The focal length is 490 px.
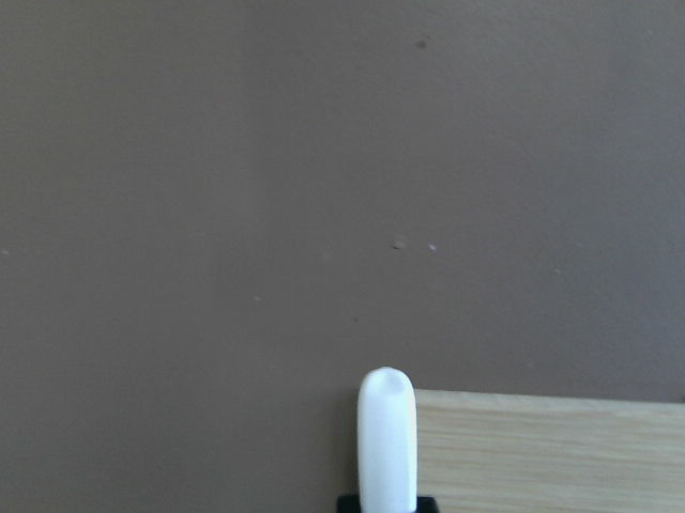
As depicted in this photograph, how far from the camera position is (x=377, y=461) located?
18.0 cm

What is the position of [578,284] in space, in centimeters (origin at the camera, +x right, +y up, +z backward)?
(10.5, -1.3, -22.1)

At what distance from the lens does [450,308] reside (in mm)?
229

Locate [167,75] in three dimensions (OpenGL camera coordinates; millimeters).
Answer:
(-91, 93, -254)

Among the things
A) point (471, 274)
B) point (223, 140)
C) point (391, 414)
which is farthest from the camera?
point (223, 140)

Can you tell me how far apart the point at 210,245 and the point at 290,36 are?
0.111m

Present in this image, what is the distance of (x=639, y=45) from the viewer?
0.220 meters

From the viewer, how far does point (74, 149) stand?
0.859 ft

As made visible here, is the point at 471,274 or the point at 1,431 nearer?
the point at 471,274

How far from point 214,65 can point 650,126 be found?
0.207m

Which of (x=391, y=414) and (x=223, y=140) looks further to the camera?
(x=223, y=140)

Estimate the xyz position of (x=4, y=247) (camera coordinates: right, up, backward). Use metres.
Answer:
(-0.183, 0.004, -0.267)

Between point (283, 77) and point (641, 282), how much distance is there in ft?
0.628

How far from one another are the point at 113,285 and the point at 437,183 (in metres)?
0.172

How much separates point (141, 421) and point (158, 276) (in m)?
0.074

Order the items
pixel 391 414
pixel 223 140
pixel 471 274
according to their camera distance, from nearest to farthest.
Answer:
pixel 391 414
pixel 471 274
pixel 223 140

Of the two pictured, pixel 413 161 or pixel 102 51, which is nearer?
pixel 413 161

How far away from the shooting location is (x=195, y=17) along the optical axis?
25.3 cm

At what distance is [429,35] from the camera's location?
0.769 ft

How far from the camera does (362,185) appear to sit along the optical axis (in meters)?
0.238

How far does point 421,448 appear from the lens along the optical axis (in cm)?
21.2

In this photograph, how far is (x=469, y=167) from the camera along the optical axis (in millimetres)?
230

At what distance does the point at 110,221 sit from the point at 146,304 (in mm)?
47
